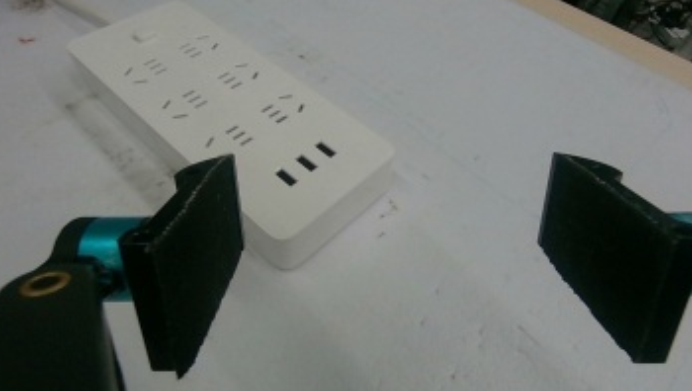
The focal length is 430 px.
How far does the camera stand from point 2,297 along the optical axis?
0.066 m

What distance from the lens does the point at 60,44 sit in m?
0.332

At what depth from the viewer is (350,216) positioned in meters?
0.233

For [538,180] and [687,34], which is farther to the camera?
[687,34]

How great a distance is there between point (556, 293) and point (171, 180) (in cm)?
22.2

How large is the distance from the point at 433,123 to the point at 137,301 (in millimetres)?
248

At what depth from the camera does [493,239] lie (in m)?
0.236

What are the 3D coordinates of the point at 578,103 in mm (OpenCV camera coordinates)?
(171, -68, 311)

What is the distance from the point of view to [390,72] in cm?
32.6

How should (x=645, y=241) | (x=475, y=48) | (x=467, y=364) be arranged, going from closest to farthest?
1. (x=645, y=241)
2. (x=467, y=364)
3. (x=475, y=48)

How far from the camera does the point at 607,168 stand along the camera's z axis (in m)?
0.095

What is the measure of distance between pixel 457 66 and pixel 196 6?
8.88 inches

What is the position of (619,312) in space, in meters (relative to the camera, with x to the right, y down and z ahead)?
(0.054, 0.023, 0.082)

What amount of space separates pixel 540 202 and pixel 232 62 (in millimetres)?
210

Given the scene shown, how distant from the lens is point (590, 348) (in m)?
0.200

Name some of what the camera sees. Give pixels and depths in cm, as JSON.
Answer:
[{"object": "strip", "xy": [238, 129], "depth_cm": 24.1}]

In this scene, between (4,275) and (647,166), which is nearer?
(4,275)

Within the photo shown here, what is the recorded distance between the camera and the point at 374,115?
0.969 ft
